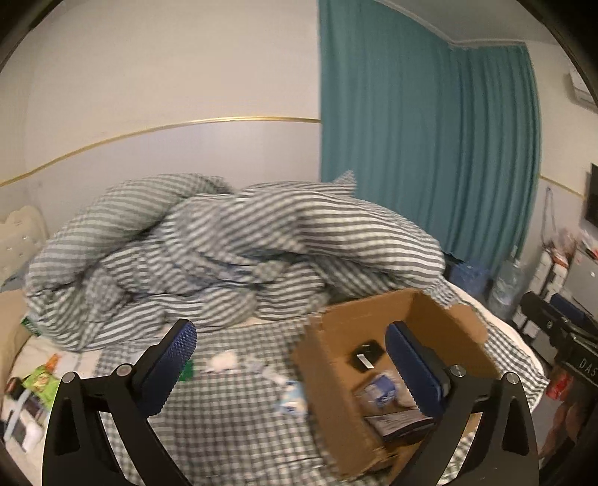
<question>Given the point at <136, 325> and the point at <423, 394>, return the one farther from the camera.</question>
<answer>The point at <136, 325> is the more distant one.</answer>
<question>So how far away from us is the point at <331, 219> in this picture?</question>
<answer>45 centimeters.</answer>
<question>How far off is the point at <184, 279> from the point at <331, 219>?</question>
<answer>Close to 37 centimeters.</answer>
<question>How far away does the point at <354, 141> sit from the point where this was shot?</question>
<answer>Estimated at 141 centimeters.</answer>
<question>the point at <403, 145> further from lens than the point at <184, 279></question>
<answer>yes</answer>
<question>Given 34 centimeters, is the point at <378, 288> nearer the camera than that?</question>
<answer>no</answer>
